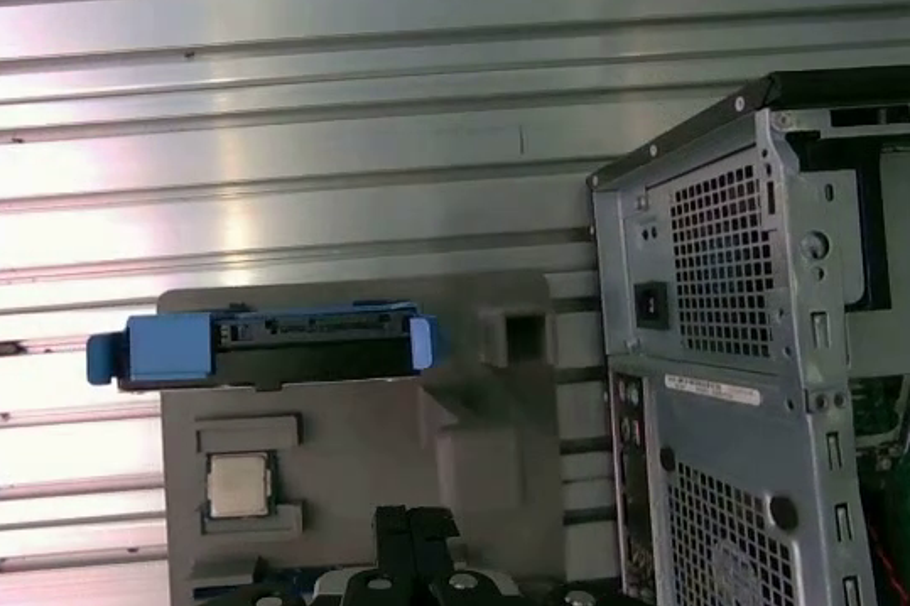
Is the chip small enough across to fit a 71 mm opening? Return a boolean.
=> True
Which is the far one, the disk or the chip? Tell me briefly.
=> Depth comparison of the disk and the chip: the farther is the chip.
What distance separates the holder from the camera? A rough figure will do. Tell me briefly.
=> Looking through the camera, the holder is about 371 mm away.
